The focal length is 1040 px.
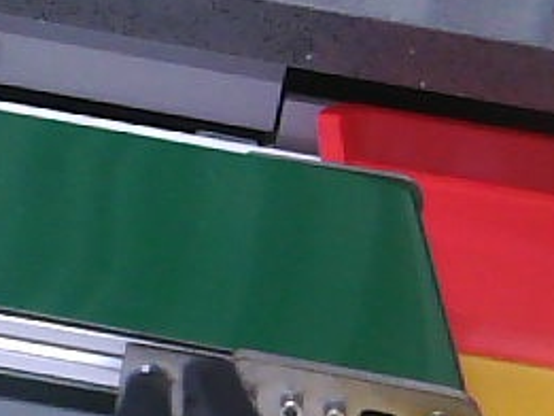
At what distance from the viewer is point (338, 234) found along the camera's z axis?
41.6cm

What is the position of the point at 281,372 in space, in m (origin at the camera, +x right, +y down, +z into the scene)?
(0.001, 0.051, 0.329)

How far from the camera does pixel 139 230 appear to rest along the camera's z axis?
0.391 m

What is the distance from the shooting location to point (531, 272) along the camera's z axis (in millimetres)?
562

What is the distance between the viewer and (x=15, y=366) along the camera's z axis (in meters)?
0.336

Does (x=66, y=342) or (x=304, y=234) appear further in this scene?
(x=304, y=234)

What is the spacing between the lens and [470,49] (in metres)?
0.608

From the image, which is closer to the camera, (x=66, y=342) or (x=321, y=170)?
(x=66, y=342)

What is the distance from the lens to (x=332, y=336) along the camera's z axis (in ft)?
1.151

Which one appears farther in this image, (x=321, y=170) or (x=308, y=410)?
(x=321, y=170)

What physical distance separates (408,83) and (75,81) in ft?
0.694

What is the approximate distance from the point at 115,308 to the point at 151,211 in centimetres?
7.1

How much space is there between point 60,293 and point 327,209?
0.435 ft

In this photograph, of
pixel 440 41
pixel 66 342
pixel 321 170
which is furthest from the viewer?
pixel 440 41

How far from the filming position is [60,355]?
334 millimetres

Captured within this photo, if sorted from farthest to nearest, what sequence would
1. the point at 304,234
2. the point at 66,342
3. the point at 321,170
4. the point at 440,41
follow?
the point at 440,41, the point at 321,170, the point at 304,234, the point at 66,342

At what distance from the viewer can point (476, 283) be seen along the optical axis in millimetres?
542

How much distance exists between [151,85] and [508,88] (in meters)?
0.218

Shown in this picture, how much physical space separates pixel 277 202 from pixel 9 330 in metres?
0.139

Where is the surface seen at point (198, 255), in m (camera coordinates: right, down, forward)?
(-0.029, 0.018, 0.382)

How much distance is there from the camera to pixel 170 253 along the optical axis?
380 mm

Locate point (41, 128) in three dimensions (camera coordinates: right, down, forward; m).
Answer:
(-0.105, -0.035, 0.454)

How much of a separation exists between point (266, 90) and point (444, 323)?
308mm
